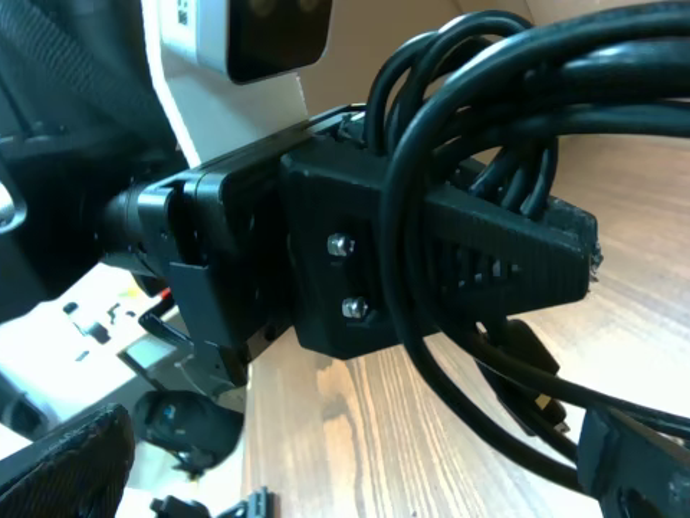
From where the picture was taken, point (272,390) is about 79.8 cm away.
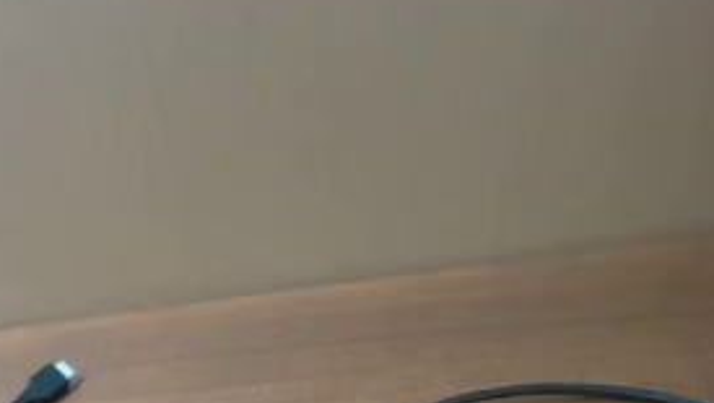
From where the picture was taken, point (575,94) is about 58.6 cm away.
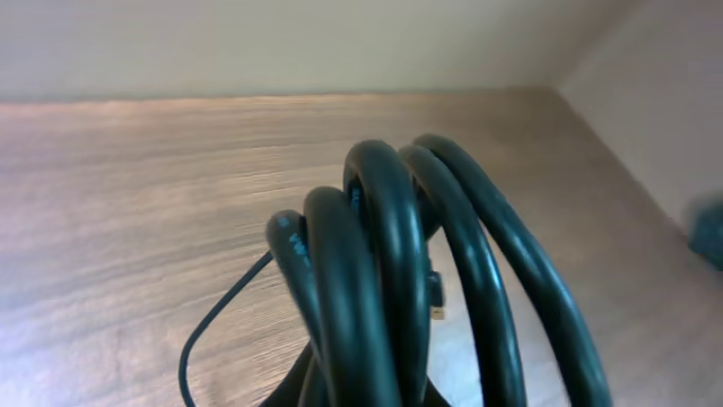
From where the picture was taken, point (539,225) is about 58.7 cm away.
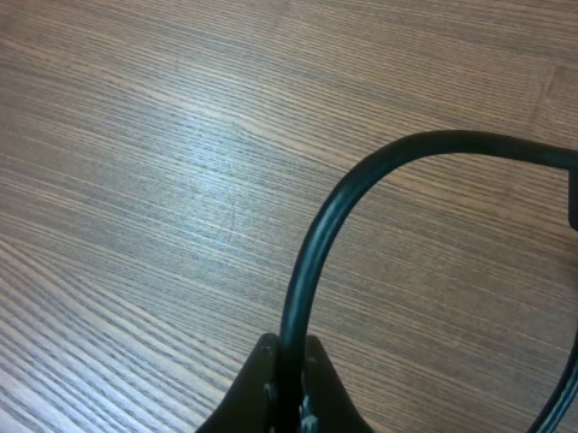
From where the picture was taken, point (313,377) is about 7.0 cm away.
